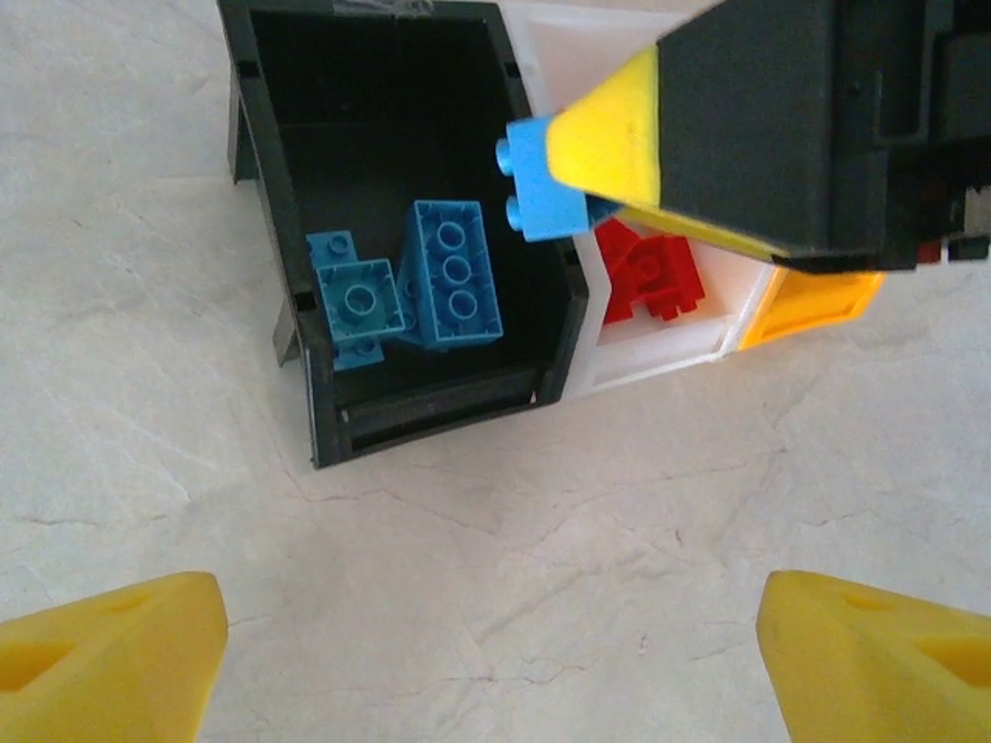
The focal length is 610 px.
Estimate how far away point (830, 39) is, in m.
0.12
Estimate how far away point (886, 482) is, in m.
0.42
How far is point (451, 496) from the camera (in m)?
0.30
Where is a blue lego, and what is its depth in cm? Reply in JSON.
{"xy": [548, 209], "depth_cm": 16.9}
